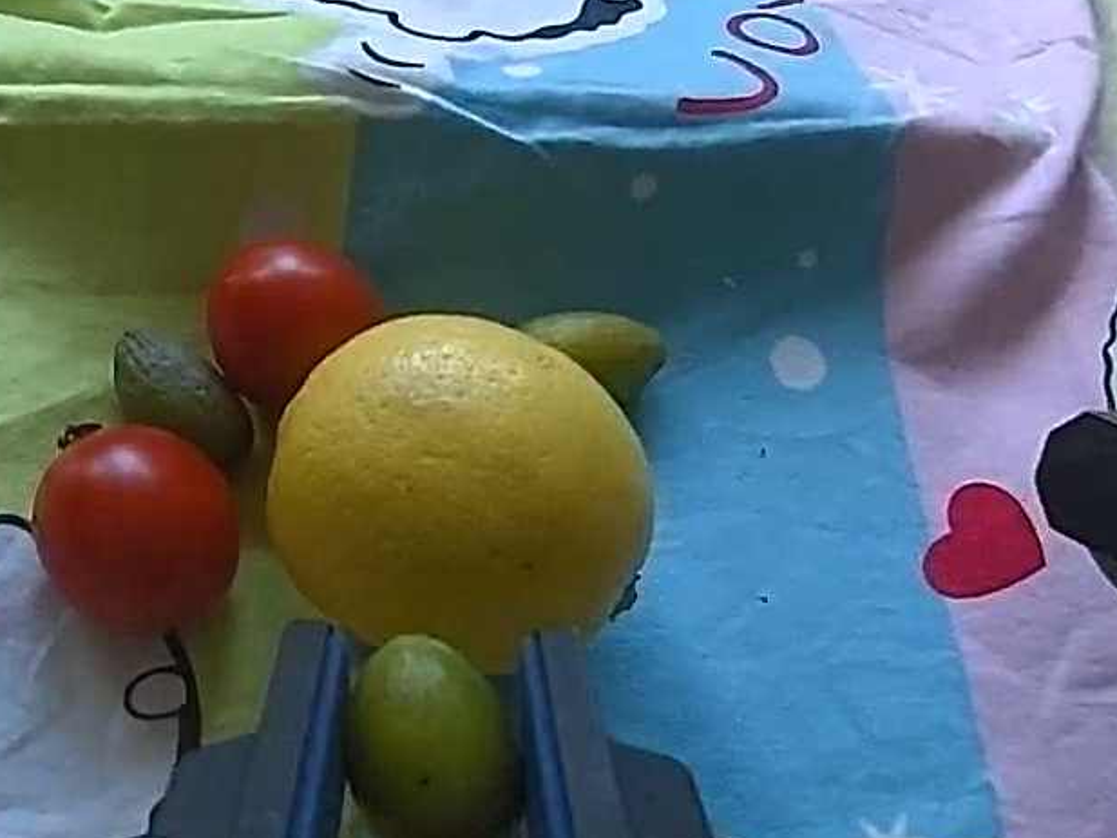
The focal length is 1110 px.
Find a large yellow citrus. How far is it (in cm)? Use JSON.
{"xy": [457, 484], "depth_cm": 14.7}
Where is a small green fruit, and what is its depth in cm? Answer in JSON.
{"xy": [165, 386], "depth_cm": 18.1}
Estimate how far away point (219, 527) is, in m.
0.17
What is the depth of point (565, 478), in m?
0.15
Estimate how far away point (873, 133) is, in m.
0.23
